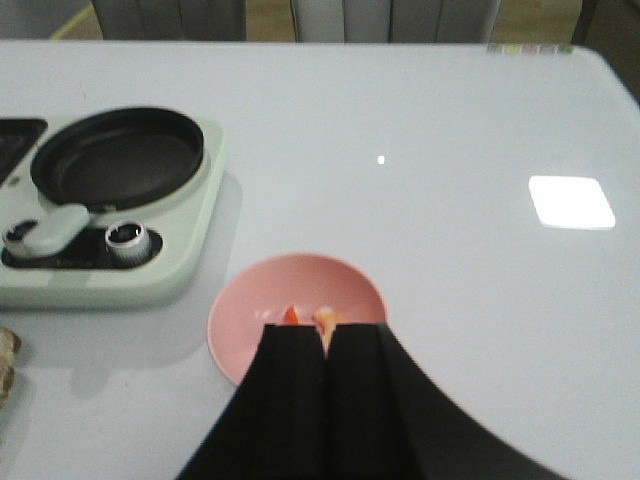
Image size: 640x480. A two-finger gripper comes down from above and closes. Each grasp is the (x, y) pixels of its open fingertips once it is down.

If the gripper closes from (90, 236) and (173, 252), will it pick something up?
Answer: No

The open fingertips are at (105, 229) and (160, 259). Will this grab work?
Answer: No

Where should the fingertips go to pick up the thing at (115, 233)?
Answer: [[111, 280], [147, 216]]

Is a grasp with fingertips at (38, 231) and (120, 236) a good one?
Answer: Yes

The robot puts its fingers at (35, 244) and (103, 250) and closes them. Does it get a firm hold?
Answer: Yes

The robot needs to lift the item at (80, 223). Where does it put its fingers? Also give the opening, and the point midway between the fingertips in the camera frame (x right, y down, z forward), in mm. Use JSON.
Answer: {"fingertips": [[52, 280], [91, 218]], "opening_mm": 70, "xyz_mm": [-200, 16, 406]}

